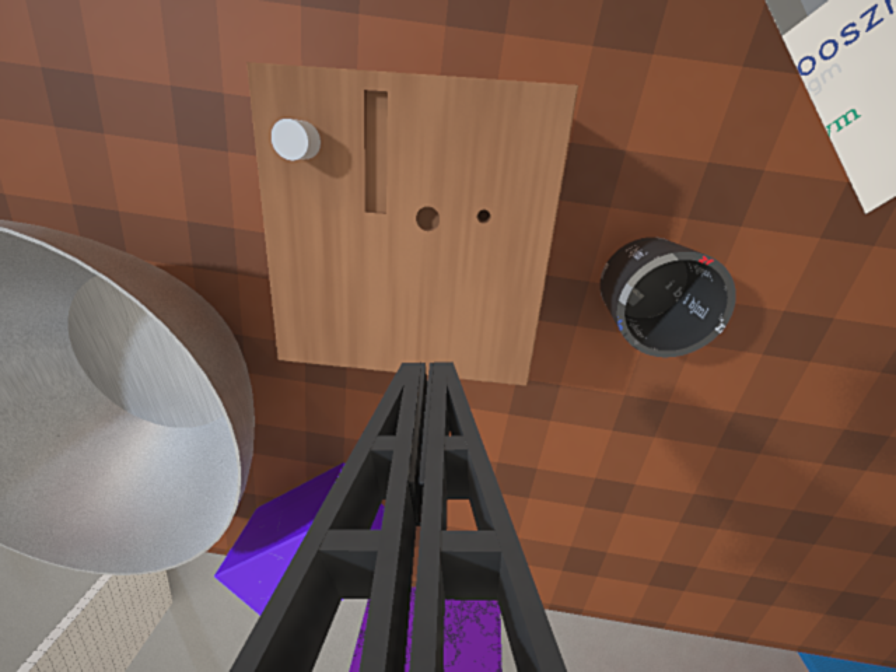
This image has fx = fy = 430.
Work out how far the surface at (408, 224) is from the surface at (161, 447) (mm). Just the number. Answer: 222
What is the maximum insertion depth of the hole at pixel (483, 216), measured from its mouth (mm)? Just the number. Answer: 6
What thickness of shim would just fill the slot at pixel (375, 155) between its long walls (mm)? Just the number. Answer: 7
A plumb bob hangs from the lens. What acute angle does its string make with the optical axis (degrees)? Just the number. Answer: 25
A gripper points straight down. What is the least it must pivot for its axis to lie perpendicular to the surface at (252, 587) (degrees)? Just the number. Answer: 0
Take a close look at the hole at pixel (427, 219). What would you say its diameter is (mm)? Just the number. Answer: 8
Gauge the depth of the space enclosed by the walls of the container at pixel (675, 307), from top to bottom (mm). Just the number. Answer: 34
